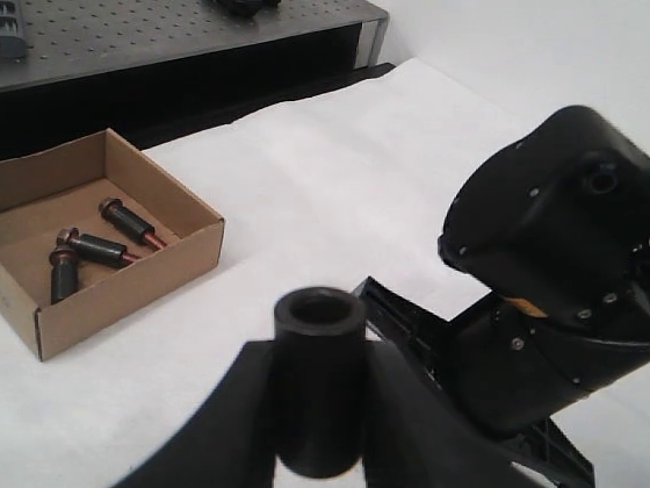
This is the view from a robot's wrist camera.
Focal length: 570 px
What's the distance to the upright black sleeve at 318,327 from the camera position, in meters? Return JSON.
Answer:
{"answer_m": 0.103}
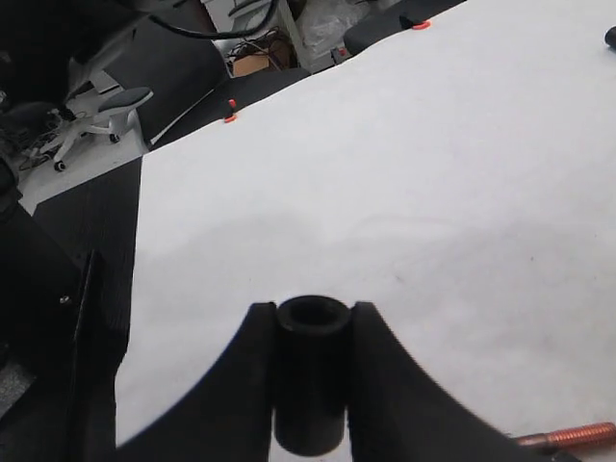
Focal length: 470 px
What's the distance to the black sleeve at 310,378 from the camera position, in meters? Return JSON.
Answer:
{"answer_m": 0.100}
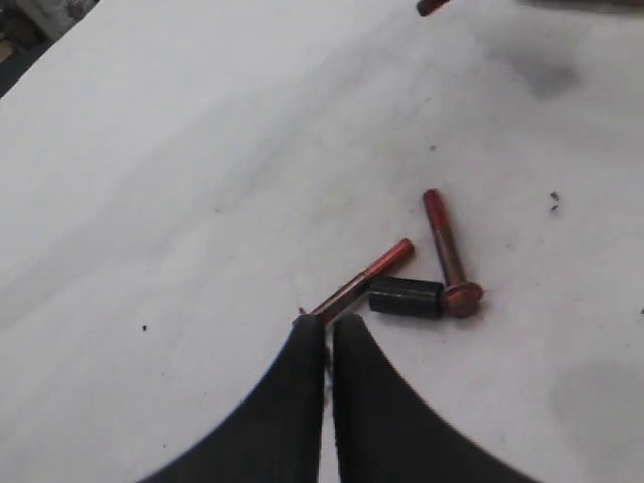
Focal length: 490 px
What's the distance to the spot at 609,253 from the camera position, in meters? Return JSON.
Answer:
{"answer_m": 0.221}
